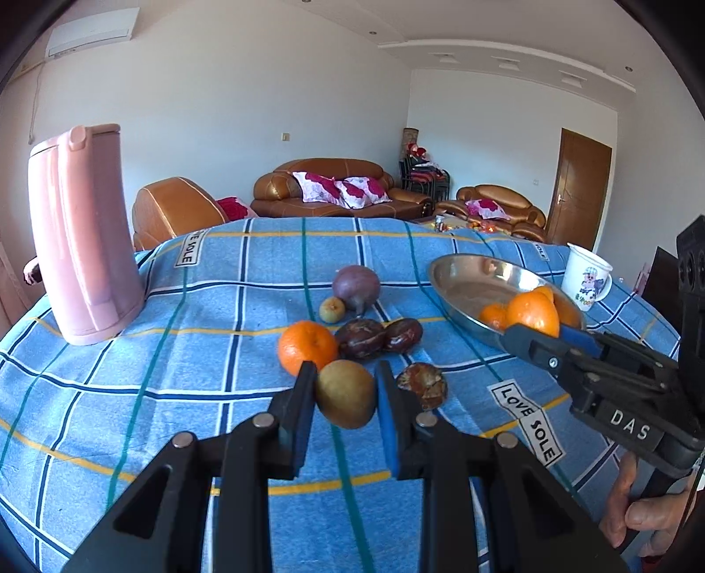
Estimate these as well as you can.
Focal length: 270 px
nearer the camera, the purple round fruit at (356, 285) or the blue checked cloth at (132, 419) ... the blue checked cloth
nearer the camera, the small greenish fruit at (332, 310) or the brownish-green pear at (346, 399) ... the brownish-green pear
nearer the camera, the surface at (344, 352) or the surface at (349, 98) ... the surface at (344, 352)
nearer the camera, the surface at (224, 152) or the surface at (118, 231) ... the surface at (118, 231)
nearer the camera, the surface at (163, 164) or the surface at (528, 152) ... the surface at (163, 164)
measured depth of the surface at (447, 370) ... 9 inches
